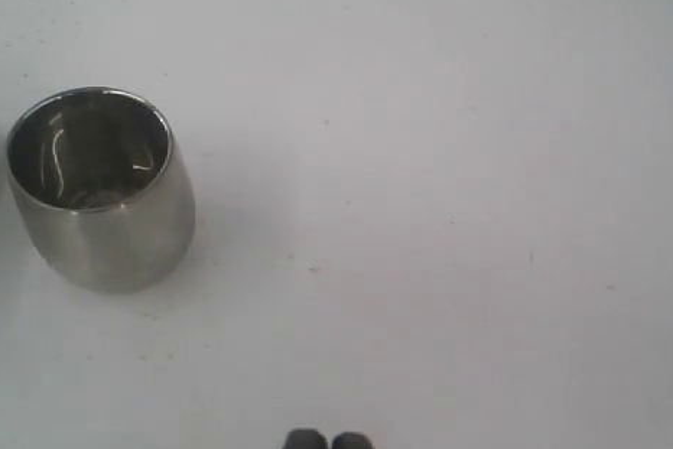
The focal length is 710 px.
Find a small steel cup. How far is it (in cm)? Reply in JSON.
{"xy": [101, 188], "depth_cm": 39.5}
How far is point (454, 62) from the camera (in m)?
0.49
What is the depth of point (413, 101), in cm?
47.2
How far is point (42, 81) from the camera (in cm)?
46.7
